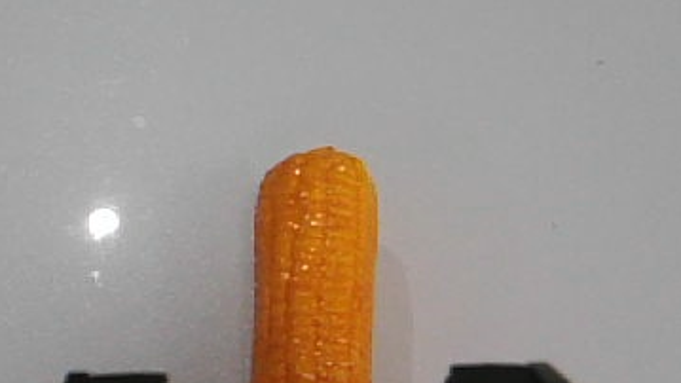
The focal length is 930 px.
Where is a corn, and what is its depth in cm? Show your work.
Position in the image: (315, 220)
Endpoints: (255, 350), (371, 354)
Span in the image = √((371 - 255)² + (354 - 350)²) = 116 px
Actual span ≈ 3.7 cm
Depth = focal length · actual span / span in the image = 930 · 3.7 / 116 = 29.7 cm
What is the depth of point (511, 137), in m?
0.38
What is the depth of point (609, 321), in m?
0.34
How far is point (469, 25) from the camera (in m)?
0.41
